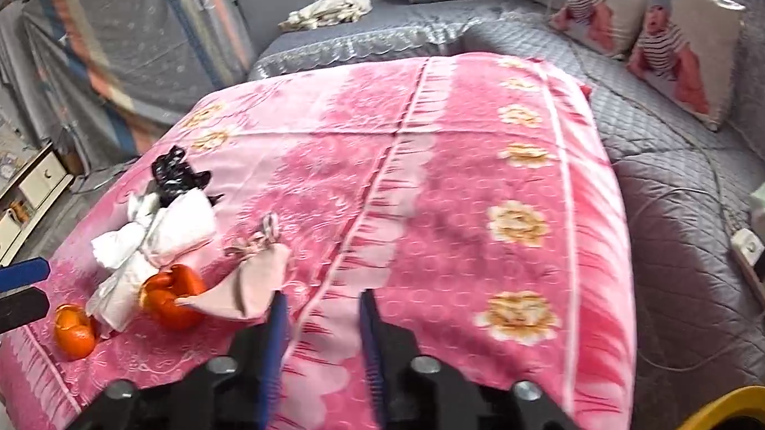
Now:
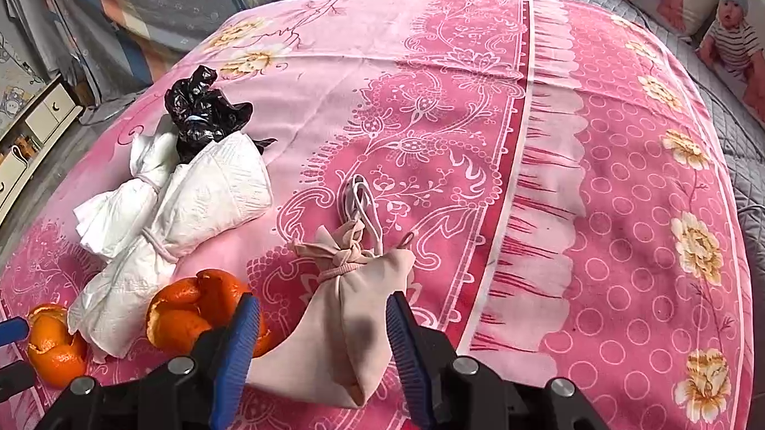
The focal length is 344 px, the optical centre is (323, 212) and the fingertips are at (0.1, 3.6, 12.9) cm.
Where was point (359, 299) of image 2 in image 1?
[251, 269]
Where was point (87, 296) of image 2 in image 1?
[101, 289]
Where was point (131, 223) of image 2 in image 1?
[130, 249]
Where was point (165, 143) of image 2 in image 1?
[152, 199]
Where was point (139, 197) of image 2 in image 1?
[135, 232]
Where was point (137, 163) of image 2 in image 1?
[133, 213]
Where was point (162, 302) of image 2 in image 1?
[149, 284]
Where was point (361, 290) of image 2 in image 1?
[253, 265]
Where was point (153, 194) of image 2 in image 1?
[144, 231]
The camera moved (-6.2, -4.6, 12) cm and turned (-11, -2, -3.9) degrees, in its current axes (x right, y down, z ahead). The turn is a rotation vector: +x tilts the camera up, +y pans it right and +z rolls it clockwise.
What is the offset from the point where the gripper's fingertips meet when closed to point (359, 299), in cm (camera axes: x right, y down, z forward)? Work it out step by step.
Same point in image 1: (251, 269)
Lens distortion: small
With the camera's turn undone = (251, 269) rotated by (11, 2, 3.9) degrees = (263, 198)
Parallax in y = 198 − 299 = -101 px
Pixels from centre = 198 − 212 = -14 px
Depth = (focal length × move down − pixels from centre × move ahead) ÷ parallax = (344 × (-4.6) − (-14) × 12) ÷ (-101) = (-1582.4 − (-168)) ÷ (-101) = -1414.4 ÷ (-101) = 14.0 cm
Right of the camera = (x − centre x) × depth ÷ focal length = (359 − 323) × 14.0 ÷ 344 = 1.5 cm
Down from the camera = (y − centre y) × depth ÷ focal length = (299 − 212) × 14.0 ÷ 344 = 3.5 cm
From the fingertips = (right, down, depth) − fingertips = (1.5, 3.5, 14.0) − (0.1, 3.6, 12.9) = (1.4, -0.1, 1.1) cm
Between the fingers? maybe
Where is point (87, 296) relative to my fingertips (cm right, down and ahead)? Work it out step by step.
Same point in image 1: (101, 289)
Lens distortion: significant, but it mostly cancels in the depth
With the camera's turn undone = (101, 289) rotated by (11, 2, 3.9) degrees = (119, 207)
Parallax in y = 207 − 296 = -89 px
Pixels from centre = 207 − 212 = -5 px
Depth = (focal length × move down − pixels from centre × move ahead) ÷ parallax = (344 × (-4.6) − (-5) × 12) ÷ (-89) = (-1582.4 − (-60)) ÷ (-89) = -1522.4 ÷ (-89) = 17.1 cm
Right of the camera ≈ -14.6 cm
Down from the camera ≈ 5.2 cm
From the fingertips = (right, down, depth) − fingertips = (-14.6, 5.2, 17.1) − (0.1, 3.6, 12.9) = (-14.7, 1.6, 4.2) cm
Between the fingers? no
